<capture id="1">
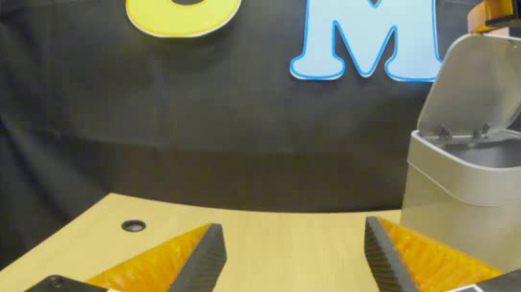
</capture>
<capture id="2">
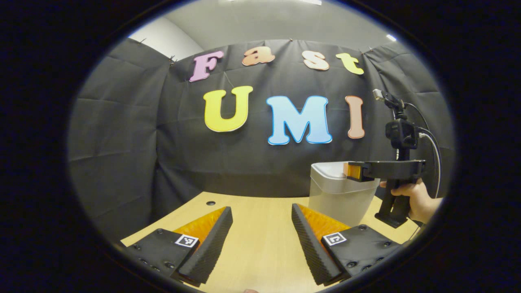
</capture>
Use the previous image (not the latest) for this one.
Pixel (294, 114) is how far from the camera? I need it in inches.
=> 28.4 inches
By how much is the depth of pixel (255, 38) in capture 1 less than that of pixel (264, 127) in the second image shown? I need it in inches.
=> 4.5 inches
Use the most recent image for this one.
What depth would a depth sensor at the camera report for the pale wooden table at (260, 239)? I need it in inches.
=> 15.3 inches
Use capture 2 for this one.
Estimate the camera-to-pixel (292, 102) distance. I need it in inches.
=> 29.9 inches
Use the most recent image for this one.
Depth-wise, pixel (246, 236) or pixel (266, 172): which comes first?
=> pixel (246, 236)
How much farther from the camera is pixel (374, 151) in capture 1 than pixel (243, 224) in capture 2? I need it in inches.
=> 9.6 inches
